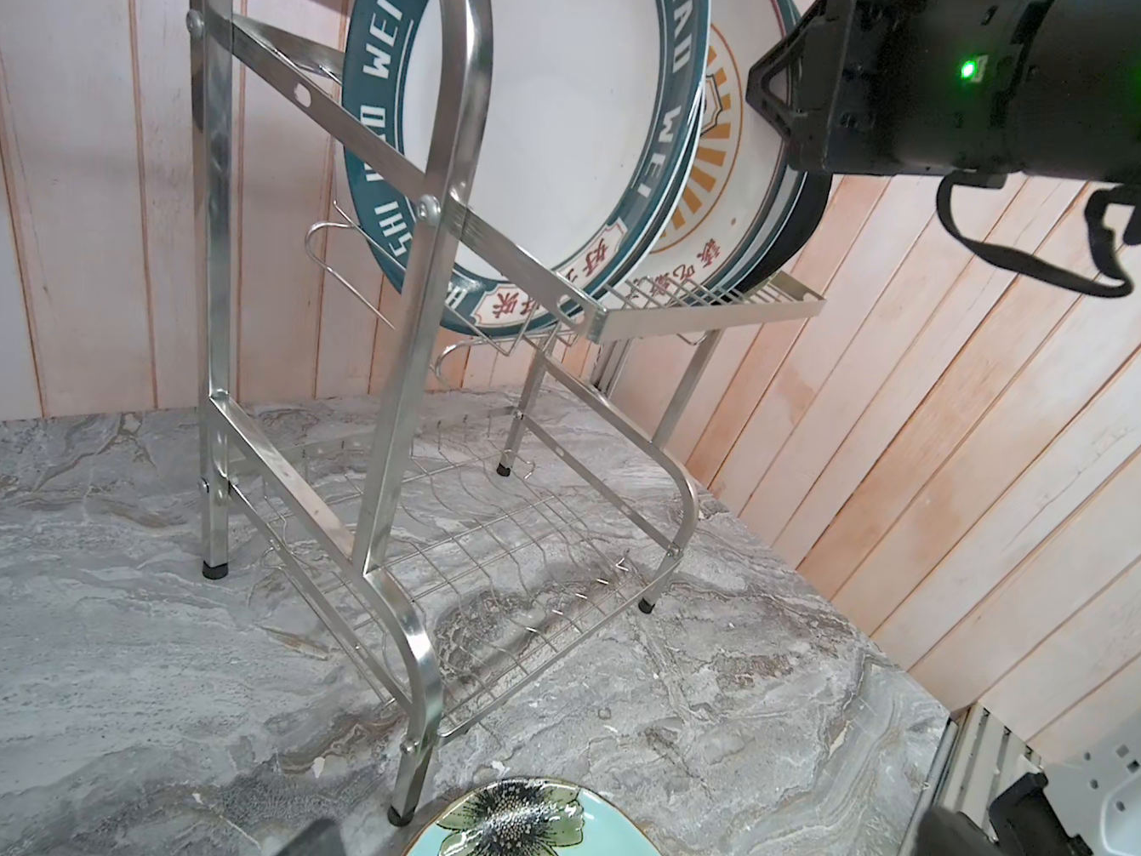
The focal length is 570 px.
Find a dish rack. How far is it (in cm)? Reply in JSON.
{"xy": [450, 563], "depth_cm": 52.9}
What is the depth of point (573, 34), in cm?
24.5
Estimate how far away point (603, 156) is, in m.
0.242
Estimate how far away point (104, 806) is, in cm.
30.6
